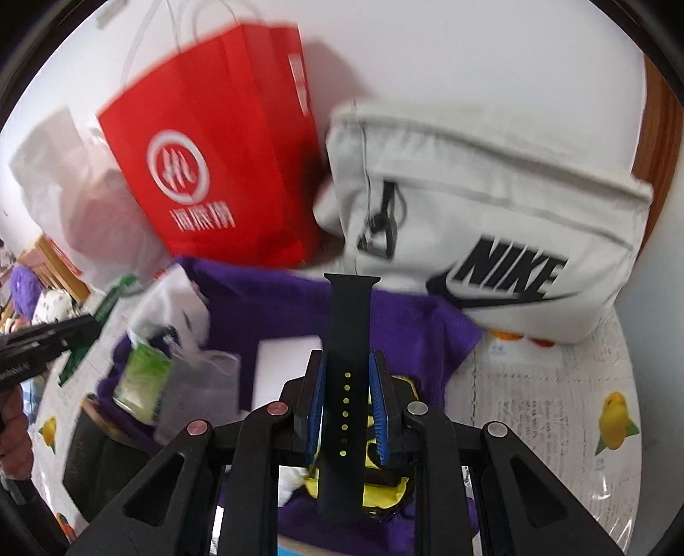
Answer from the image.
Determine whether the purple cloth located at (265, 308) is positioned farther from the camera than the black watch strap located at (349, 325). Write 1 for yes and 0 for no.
1
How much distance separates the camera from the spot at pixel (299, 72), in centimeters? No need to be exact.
About 20 centimeters.
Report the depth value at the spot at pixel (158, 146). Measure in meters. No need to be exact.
About 0.19 meters.
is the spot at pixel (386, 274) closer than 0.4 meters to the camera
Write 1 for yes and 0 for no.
1
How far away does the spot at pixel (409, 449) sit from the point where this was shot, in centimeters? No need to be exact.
About 7 centimeters.
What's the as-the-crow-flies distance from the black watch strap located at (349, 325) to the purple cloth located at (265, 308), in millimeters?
About 159 millimeters.
